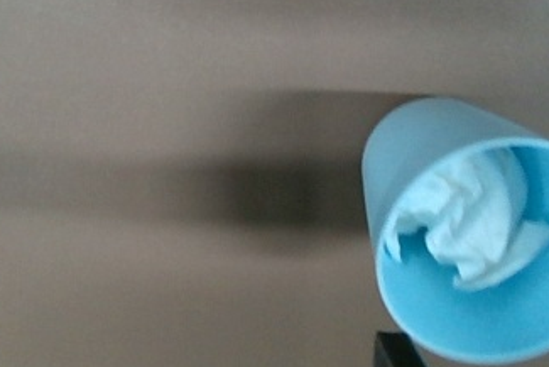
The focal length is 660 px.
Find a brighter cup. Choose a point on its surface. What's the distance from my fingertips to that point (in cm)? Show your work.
Where the fingertips would meet: at (182, 366), depth ≈ 16.4 cm
Brighter cup: at (512, 322), depth ≈ 23.1 cm
Forward = object depth − fingertip depth = 23.1 − 16.4 = 6.7 cm
Right of the fingertips ≈ 11.3 cm
Down from the fingertips ≈ 1.0 cm
Total distance = √(forward² + right² + down²) = √(6.7² + 11.3² + 1.0²) = 13.2 cm
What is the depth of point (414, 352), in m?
0.137
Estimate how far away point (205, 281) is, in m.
0.299
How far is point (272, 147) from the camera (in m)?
0.279
